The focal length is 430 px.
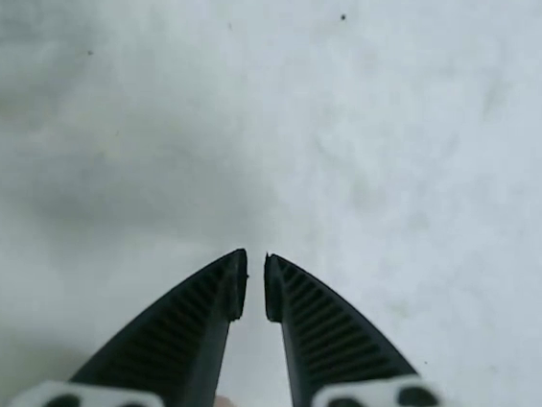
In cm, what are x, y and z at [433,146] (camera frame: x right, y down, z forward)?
(4.9, -1.7, 13.1)

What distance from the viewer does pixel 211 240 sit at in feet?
0.475

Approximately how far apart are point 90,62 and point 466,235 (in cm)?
12.7

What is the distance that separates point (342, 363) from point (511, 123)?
8.9 cm

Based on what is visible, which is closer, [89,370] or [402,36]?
[89,370]

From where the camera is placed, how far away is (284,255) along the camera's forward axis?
14.6 cm

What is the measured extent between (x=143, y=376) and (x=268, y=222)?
0.068 meters

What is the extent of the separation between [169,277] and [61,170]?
0.049 metres

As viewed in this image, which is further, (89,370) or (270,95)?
(270,95)

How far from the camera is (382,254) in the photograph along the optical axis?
0.145 m

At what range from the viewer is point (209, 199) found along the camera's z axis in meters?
0.139

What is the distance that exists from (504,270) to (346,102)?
0.081 metres

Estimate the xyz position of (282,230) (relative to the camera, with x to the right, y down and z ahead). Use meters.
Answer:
(0.004, 0.009, 0.142)

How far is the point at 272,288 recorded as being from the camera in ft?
0.386

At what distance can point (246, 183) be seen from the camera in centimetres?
13.6

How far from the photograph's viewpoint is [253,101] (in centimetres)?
12.6

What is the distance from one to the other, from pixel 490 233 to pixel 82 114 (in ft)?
0.438

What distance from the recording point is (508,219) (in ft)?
0.460

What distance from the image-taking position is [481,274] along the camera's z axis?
5.83 inches

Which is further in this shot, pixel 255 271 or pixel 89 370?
pixel 255 271

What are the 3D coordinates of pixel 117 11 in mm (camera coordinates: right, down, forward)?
(-42, -52, 118)
